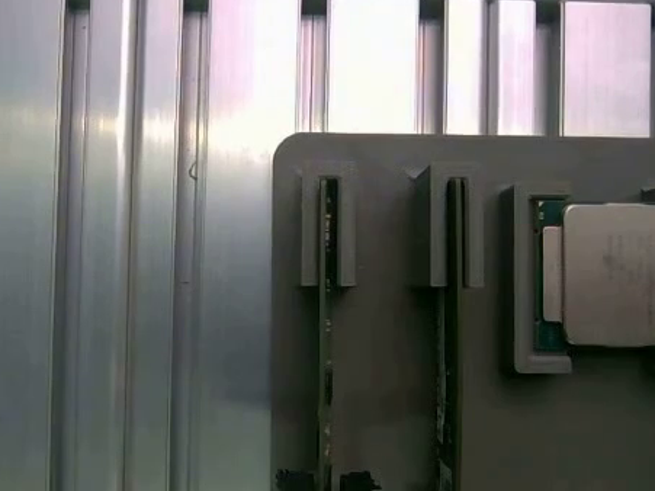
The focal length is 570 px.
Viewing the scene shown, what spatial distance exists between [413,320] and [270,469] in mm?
66

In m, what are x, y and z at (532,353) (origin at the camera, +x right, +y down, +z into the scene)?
(0.062, 0.033, 0.174)

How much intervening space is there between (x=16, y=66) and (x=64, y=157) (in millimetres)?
35

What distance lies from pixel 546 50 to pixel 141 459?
0.196 meters

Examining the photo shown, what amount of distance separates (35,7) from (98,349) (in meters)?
0.117

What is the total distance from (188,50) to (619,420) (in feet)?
0.615

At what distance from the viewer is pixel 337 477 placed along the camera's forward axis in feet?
0.572

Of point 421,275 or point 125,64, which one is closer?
point 421,275

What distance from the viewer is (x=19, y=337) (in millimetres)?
182

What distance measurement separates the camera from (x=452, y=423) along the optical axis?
16.6cm

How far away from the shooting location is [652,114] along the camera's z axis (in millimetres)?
203

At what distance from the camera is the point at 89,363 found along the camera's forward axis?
18.3 cm

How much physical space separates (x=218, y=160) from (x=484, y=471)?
13.2 centimetres

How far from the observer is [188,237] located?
18.8cm

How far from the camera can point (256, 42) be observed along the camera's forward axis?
195mm

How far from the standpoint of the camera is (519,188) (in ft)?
0.588

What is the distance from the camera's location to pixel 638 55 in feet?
0.665

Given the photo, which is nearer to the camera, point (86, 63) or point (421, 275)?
point (421, 275)

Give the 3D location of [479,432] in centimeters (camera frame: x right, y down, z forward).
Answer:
(4.8, 5.9, 18.1)

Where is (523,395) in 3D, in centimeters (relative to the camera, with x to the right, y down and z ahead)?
(6.2, 4.8, 18.2)
